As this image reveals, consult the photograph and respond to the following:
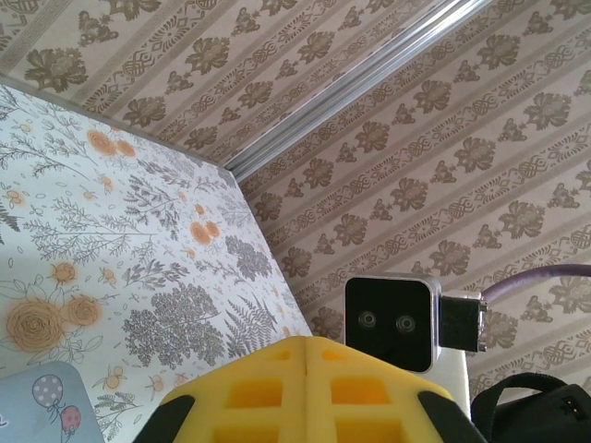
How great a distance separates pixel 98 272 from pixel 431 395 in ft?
1.204

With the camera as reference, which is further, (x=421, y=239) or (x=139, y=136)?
(x=421, y=239)

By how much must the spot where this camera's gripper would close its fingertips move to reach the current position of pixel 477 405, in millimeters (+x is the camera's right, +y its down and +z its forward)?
(104, 74, 116)

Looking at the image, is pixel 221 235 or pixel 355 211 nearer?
pixel 221 235

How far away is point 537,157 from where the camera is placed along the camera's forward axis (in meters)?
0.617

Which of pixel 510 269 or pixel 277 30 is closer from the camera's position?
pixel 277 30

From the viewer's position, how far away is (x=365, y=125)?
74.2cm

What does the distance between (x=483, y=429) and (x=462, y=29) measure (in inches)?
28.35

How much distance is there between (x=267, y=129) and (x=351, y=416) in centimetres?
76.4

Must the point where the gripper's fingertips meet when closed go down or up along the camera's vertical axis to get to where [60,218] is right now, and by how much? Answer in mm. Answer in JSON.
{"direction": "up", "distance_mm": 38}

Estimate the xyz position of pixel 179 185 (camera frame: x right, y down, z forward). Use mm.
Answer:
(-191, -58, 575)

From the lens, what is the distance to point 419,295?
16.0 cm

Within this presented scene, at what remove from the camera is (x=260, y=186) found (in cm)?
82.3

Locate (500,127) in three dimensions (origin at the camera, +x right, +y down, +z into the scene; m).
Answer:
(0.365, -0.170, 0.644)

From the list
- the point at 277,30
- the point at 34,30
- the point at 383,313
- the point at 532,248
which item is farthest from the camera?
the point at 532,248

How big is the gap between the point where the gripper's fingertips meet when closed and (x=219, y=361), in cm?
37.7

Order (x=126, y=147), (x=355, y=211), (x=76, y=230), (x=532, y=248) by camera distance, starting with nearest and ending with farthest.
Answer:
1. (x=76, y=230)
2. (x=126, y=147)
3. (x=532, y=248)
4. (x=355, y=211)

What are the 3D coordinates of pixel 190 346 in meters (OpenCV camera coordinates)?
(-0.122, 0.141, 0.406)

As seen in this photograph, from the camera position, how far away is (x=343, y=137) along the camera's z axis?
2.484ft

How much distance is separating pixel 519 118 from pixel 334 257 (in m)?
0.422

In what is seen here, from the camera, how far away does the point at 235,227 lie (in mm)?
657

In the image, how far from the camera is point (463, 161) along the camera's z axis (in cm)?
66.3

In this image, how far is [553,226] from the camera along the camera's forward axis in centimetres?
59.9

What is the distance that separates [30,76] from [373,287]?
485 millimetres

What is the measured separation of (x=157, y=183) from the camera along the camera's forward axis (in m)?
0.526

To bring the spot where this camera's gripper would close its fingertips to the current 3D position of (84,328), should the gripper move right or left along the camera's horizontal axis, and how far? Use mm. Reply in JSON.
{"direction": "left", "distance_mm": 189}

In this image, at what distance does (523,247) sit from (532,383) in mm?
473
